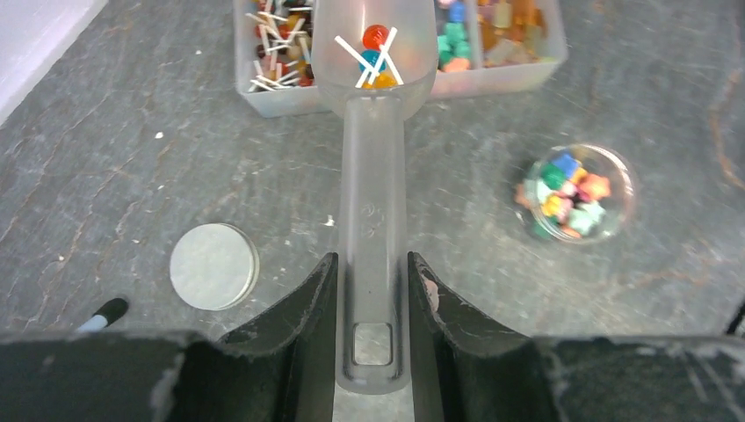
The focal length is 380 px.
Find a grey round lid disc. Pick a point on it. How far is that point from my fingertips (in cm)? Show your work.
Where the fingertips would meet: at (373, 259), depth ≈ 14.9 cm
Grey round lid disc: at (213, 257), depth ≈ 36.3 cm
Ahead = object depth - fingertip depth = 36.3 - 14.9 = 21.4 cm
Right of the fingertips ≈ -15.7 cm
Down from the fingertips ≈ 2.4 cm
Total distance = √(ahead² + right² + down²) = √(21.4² + (-15.7)² + 2.4²) = 26.6 cm
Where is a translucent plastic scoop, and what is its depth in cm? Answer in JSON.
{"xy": [373, 110], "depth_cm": 15.4}
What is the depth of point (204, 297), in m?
0.358
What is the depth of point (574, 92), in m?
0.377
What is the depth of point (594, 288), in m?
0.352
